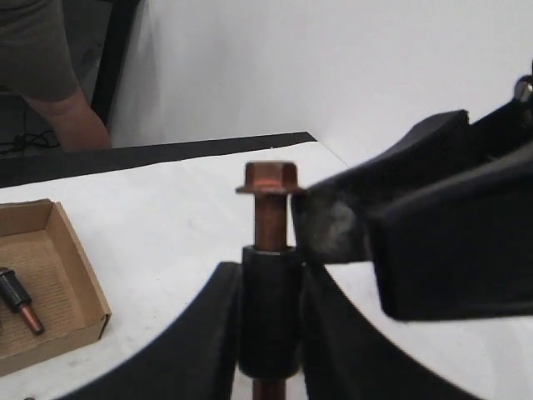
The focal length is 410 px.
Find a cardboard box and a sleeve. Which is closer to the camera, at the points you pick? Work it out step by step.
Cardboard box: at (79, 268), depth ≈ 40.5 cm
Sleeve: at (270, 308), depth ≈ 10.8 cm
Comparison: 10.8 < 40.5
Closer: sleeve
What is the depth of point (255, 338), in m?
0.108
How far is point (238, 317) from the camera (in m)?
0.105
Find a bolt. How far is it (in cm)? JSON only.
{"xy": [268, 179], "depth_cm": 11.2}
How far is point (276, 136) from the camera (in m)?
0.885
